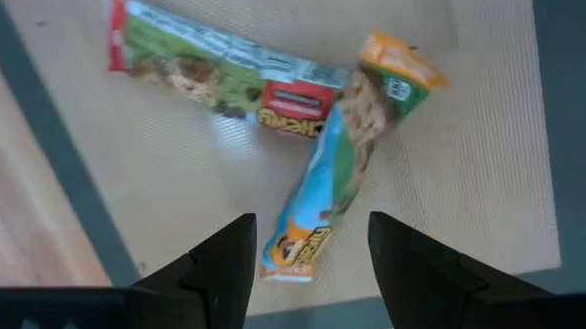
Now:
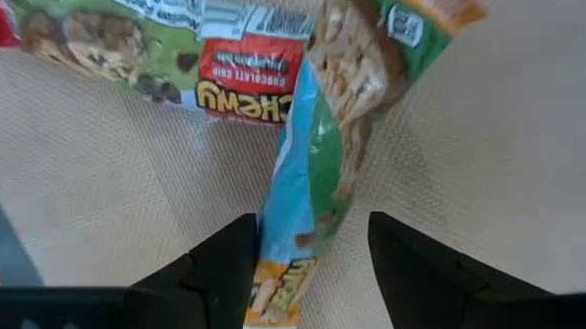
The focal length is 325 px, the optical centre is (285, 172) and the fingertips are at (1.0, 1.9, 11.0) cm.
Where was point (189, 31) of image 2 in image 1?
[254, 71]
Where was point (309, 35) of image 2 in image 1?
[338, 88]
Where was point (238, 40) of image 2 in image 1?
[290, 84]
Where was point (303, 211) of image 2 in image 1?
[326, 195]
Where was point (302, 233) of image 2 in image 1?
[323, 210]
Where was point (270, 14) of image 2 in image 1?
[313, 67]
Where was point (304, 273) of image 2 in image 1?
[323, 237]
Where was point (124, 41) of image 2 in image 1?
[208, 76]
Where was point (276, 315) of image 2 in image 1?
[300, 266]
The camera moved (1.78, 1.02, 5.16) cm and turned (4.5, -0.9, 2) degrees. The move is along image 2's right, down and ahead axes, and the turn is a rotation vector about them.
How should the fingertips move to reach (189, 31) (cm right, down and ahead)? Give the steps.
Same point in image 1: (254, 71)
Lens distortion: small
Corrected for the turn = (254, 71) rotated by (-4.5, 0.9, -2) degrees = (257, 100)
Parallax in y = 100 - 31 = 69 px
Pixels from centre = 100 - 172 = -72 px
Depth = (focal length × move down - pixels from centre × move ahead) / parallax = (325 × 1.02 - (-72) × 5.16) / 69 = (331.5 - (-371.52)) / 69 = 703.02 / 69 = 10.2 cm
Right of the camera = (x - centre x) × depth / focal length = (189 - 285) × 10.2 / 325 = -3.0 cm
Down from the camera = (y - centre y) × depth / focal length = (31 - 172) × 10.2 / 325 = -4.4 cm
Offset = (right, down, depth) - fingertips = (-3.0, -4.4, 10.2) - (1.0, 1.9, 11.0) = (-4.0, -6.3, -0.8) cm
Would the fingertips close on that exact spot? no
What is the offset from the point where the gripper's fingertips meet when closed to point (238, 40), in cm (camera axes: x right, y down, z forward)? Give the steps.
Same point in image 1: (290, 84)
Lens distortion: small
Corrected for the turn = (290, 84) rotated by (-4.5, 0.9, -2) degrees = (292, 111)
Parallax in y = 111 - 40 = 71 px
Pixels from centre = 111 - 172 = -61 px
Depth = (focal length × move down - pixels from centre × move ahead) / parallax = (325 × 1.02 - (-61) × 5.16) / 71 = (331.5 - (-314.76)) / 71 = 646.26 / 71 = 9.1 cm
Right of the camera = (x - centre x) × depth / focal length = (238 - 285) × 9.1 / 325 = -1.3 cm
Down from the camera = (y - centre y) × depth / focal length = (40 - 172) × 9.1 / 325 = -3.7 cm
Offset = (right, down, depth) - fingertips = (-1.3, -3.7, 9.1) - (1.0, 1.9, 11.0) = (-2.3, -5.6, -1.9) cm
Would the fingertips close on that exact spot? no
